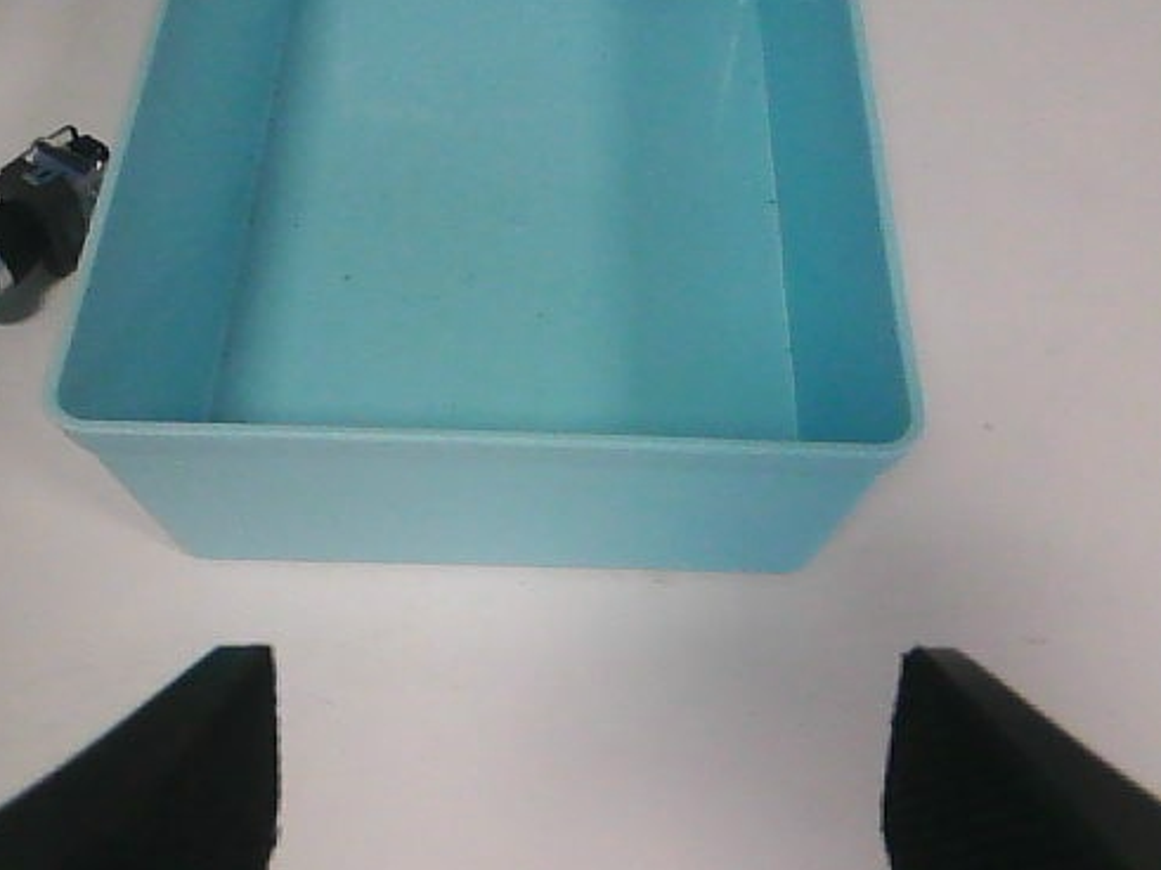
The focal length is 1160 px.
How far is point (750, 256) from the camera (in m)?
0.47
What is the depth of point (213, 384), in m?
0.43
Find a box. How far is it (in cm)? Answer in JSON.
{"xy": [493, 254], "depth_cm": 46.5}
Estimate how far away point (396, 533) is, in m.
0.37
